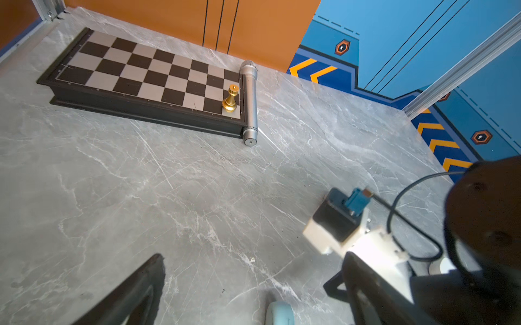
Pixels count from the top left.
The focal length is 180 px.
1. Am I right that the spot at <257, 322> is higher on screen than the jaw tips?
No.
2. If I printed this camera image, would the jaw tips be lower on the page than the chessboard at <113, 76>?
Yes.
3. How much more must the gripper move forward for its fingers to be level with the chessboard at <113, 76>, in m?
Estimated 0.275 metres.
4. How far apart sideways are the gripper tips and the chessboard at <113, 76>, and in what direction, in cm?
About 23.4 centimetres to the left, I think.
